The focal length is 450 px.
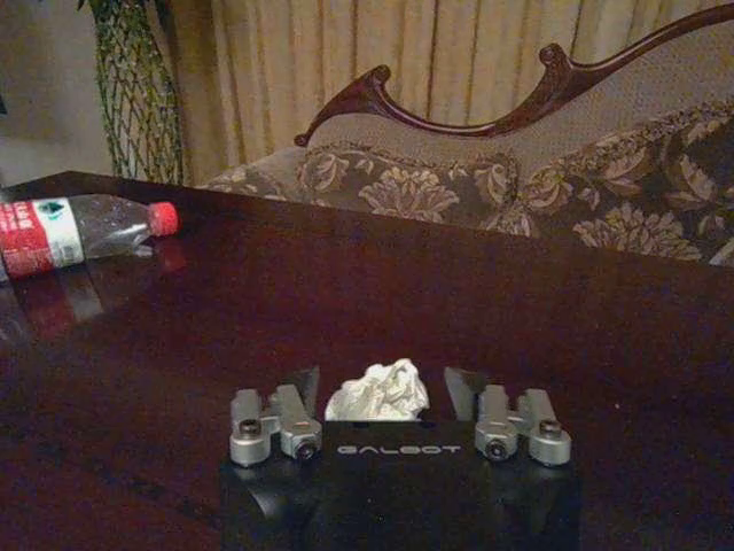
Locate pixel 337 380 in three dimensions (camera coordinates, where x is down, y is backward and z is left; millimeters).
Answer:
(63, -276, 15)

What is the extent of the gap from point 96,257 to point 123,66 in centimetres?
171.1

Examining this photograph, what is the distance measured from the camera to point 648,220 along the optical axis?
1176 millimetres

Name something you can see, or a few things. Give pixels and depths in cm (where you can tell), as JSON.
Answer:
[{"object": "bottle", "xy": [70, 229], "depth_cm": 37.8}, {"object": "tabletop", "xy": [228, 321], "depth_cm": 32.8}, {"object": "white crumpled scrap", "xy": [379, 390]}]

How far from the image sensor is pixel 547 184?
4.185ft

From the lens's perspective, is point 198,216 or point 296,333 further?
point 198,216

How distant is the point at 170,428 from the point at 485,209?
4.182 ft

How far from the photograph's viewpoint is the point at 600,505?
0.20 metres

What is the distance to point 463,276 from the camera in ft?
1.27

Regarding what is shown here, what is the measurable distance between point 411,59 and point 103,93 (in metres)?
1.31

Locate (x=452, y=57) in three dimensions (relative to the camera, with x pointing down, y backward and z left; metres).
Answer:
(-0.968, -1.957, -0.396)

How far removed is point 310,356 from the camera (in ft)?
0.97

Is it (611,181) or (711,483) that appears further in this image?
(611,181)

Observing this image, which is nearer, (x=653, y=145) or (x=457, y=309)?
(x=457, y=309)

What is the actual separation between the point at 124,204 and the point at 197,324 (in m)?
0.18

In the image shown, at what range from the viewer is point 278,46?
2201mm

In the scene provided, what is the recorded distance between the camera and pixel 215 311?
340 millimetres

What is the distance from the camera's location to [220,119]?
2.46m
